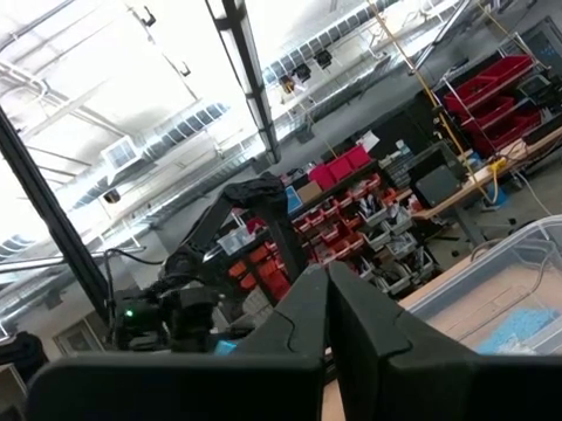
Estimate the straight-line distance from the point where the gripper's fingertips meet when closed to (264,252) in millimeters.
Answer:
2847

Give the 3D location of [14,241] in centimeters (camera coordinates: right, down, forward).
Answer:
(-281.4, 32.9, 402.1)

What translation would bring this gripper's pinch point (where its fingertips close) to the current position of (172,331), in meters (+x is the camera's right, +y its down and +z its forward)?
(-0.172, 0.160, 0.453)

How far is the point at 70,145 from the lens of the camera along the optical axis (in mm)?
3611

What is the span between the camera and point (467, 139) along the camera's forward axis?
15.309 feet

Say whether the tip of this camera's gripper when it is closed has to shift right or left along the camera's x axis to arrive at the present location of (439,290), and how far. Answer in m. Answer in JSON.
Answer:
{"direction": "right", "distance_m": 0.158}

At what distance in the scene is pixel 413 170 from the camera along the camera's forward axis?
8.731ft

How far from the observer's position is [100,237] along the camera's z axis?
4.834m

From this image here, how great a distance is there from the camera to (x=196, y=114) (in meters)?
3.961

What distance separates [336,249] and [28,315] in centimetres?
442.5

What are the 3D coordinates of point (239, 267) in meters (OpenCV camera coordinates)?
(-0.329, 0.454, 3.042)

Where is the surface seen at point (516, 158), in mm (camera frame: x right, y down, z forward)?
(1601, -353, 2548)

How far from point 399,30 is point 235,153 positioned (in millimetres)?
2551

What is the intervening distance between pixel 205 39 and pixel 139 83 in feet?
2.282

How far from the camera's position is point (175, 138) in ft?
13.422

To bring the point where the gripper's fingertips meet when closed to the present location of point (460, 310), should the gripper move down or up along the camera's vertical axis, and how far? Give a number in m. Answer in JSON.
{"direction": "down", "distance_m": 0.086}

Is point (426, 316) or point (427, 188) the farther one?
point (427, 188)

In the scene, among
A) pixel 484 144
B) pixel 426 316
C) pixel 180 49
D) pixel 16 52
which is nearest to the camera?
pixel 426 316

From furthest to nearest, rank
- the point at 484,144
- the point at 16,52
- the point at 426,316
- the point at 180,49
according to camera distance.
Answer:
1. the point at 484,144
2. the point at 180,49
3. the point at 16,52
4. the point at 426,316

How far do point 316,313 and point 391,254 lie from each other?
2.654m

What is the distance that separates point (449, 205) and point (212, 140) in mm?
3112

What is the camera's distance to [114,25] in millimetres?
2749

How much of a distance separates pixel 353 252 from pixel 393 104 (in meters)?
3.032

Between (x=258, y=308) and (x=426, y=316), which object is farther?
(x=258, y=308)

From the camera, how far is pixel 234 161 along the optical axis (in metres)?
4.966

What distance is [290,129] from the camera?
16.441 feet

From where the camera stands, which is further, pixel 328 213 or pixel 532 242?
pixel 328 213
